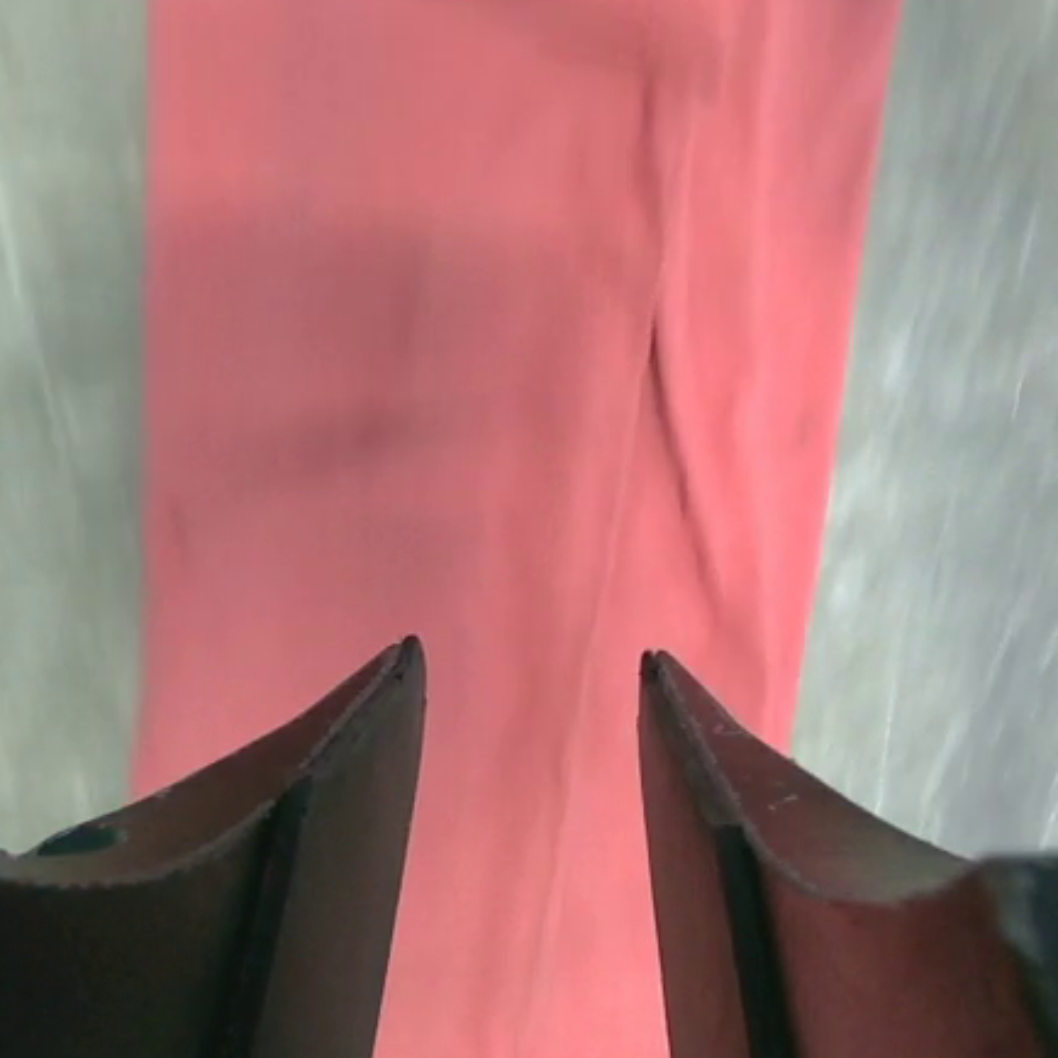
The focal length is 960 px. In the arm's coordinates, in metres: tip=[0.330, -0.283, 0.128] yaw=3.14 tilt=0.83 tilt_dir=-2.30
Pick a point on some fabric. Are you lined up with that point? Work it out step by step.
Fabric: at (508, 230)
Where the gripper would land if lowered vertically: (277, 513)
Gap right in the picture ≈ 0.067 m
Gap up in the picture ≈ 0.068 m
Picture right, in the arm's axes = (cos(yaw), sin(yaw)) = (cos(3.14), sin(3.14)) = (-1.000, 0.002)
Picture up, in the arm's axes = (-sin(yaw), cos(yaw)) = (-0.002, -1.000)
Move = gap right × picture right + gap up × picture up = 0.067 × (-1.000, 0.002) + 0.068 × (-0.002, -1.000) = (-0.067, -0.068) m
Goal = tip + move = (0.330, -0.283) + (-0.067, -0.068) = (0.263, -0.351) m
Length of the move = √((-0.067)² + (-0.068)²) = 0.095 m
Lined up (within 0.02 m)? 0.095 ≥ 0.02, so no
